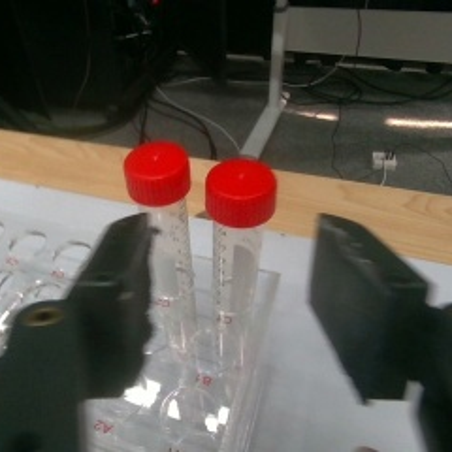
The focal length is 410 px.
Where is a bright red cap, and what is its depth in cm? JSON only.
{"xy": [157, 162], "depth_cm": 12.6}
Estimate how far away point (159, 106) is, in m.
1.754
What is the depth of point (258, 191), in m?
0.114
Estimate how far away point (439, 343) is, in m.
0.063
